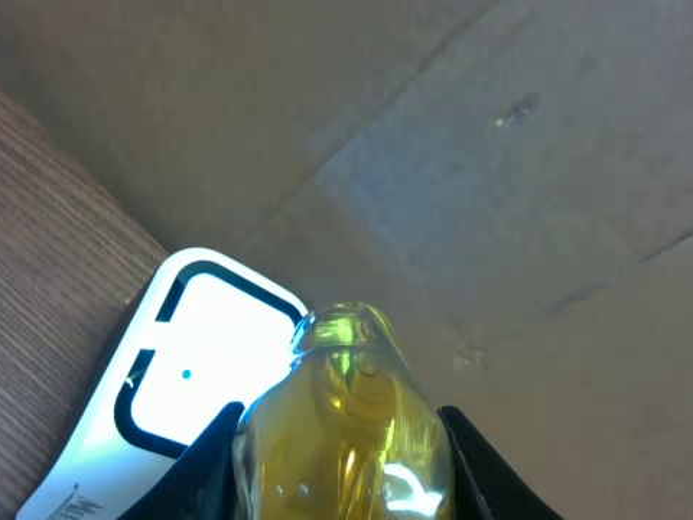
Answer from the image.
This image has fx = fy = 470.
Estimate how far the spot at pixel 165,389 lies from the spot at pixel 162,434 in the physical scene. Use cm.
2 cm
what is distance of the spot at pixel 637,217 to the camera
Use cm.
22 cm
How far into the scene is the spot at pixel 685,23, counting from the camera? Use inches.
7 in
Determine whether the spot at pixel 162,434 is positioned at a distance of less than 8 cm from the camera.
no
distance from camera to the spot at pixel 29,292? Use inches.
10 in
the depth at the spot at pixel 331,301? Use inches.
12 in
